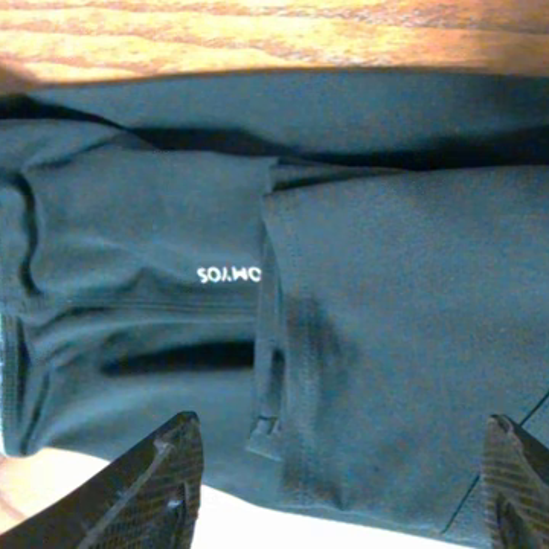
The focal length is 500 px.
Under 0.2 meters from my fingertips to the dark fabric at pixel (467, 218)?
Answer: yes
